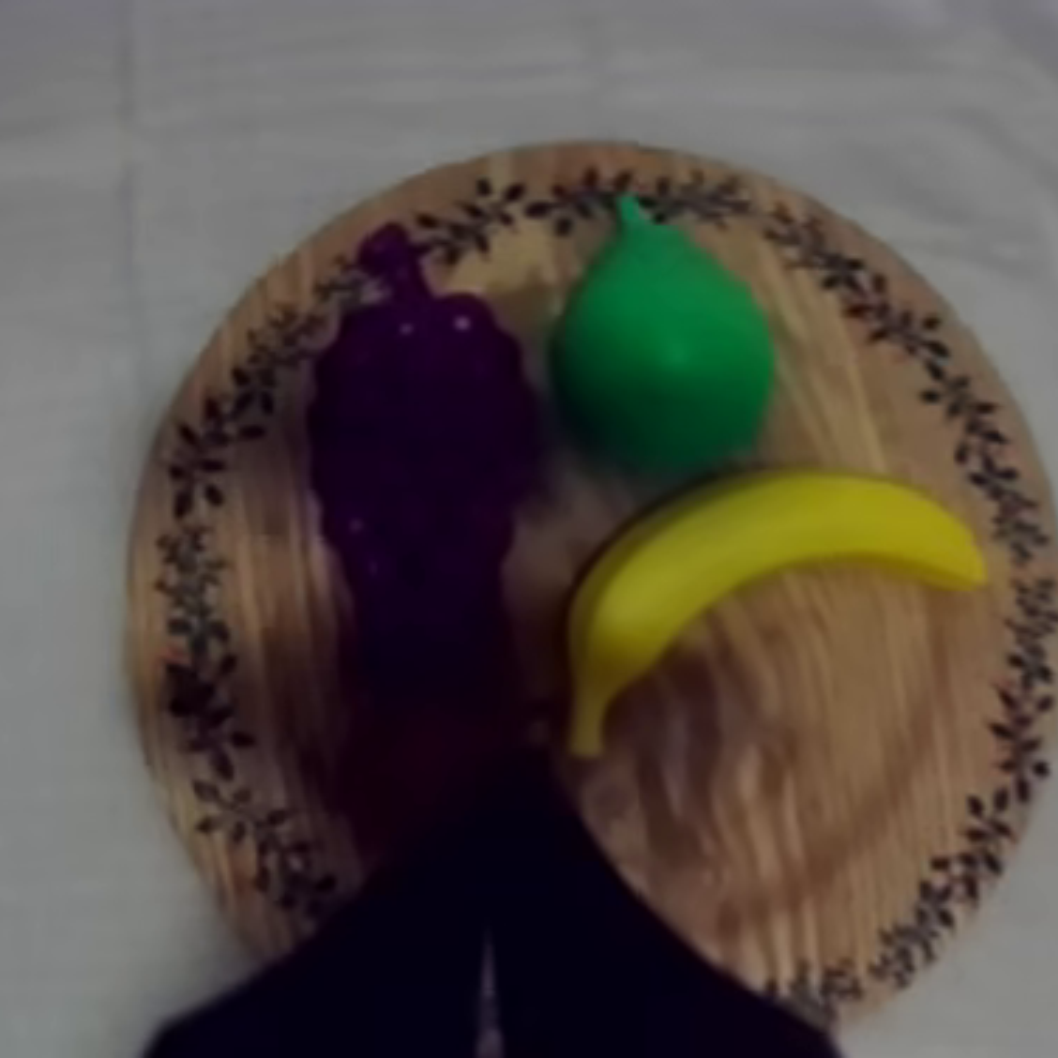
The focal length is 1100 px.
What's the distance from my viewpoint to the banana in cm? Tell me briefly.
30.7 centimetres or so.

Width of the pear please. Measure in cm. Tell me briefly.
Close to 6.2 centimetres.

